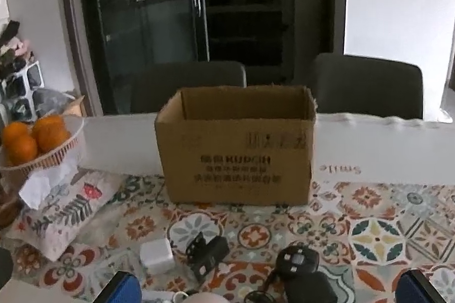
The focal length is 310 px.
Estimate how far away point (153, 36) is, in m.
1.583
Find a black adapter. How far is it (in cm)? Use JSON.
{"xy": [207, 252], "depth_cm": 40.2}
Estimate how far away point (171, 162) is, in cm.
46.2
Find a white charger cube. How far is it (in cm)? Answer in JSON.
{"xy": [156, 255], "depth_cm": 39.3}
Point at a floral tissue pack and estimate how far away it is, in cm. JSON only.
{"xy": [70, 211], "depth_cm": 43.5}
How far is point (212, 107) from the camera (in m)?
0.555
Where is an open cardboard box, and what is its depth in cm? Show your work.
Location: (235, 155)
Opposite edges: (157, 146), (313, 146)
Apparent size = 313 - 157 = 156 px
Real size ≈ 22.9 cm
Depth = focal length × real size / apparent size = 310 × 22.9 / 156 = 45.5 cm
